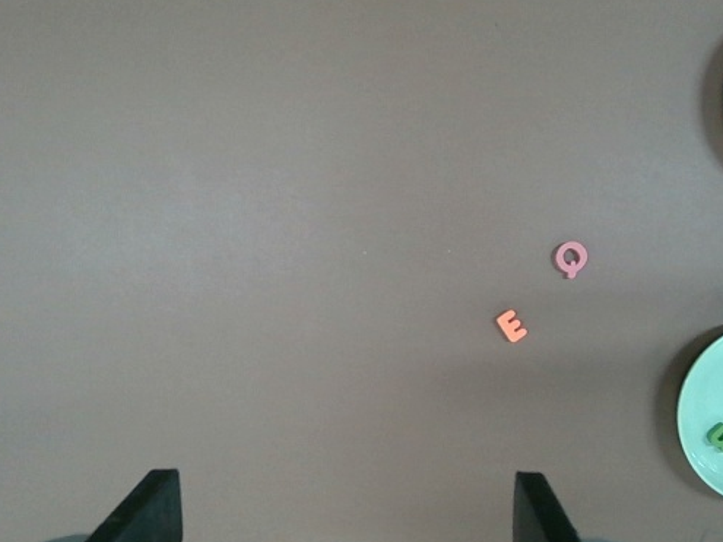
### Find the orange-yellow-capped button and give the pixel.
I don't see the orange-yellow-capped button anywhere in the frame.

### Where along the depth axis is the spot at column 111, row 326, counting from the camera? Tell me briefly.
616 millimeters.

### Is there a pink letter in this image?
yes

